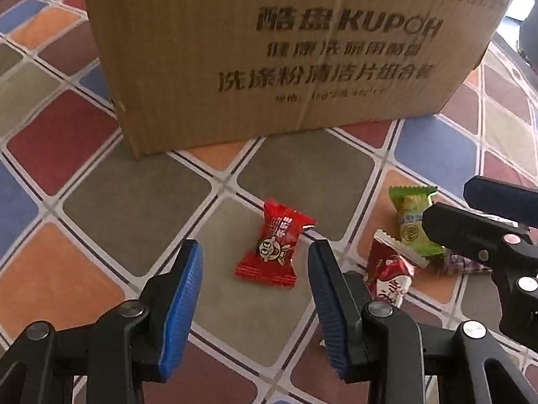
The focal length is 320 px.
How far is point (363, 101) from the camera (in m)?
0.190
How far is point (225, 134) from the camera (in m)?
0.187
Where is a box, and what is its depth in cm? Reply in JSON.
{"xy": [286, 18], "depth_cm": 12.6}
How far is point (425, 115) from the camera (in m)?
0.232
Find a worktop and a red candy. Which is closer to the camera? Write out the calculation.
Worktop: pixel (154, 187), depth ~ 17.7 cm
Red candy: pixel (278, 246), depth ~ 14.8 cm
Depths: 14.8 < 17.7
Answer: red candy
